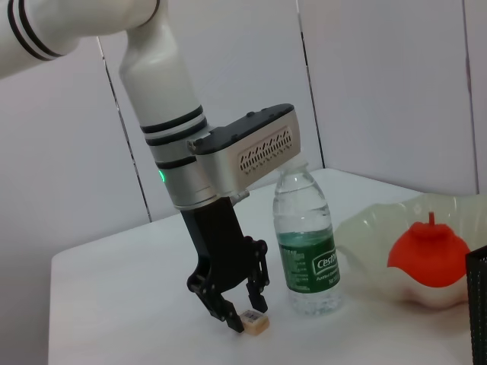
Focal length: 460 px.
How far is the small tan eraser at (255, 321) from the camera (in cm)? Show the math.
Physical span ≈ 2.7 cm
Endpoints: (243, 326), (267, 317)
Span in pixels = √((267 - 243)² + (326 - 317)²) = 26 px
Distance = focal length · physical span / span in pixels = 460 · 2.7 / 26 = 47.8 cm
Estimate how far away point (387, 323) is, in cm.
45.4
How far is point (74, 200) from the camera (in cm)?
87.7
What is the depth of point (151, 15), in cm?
36.6
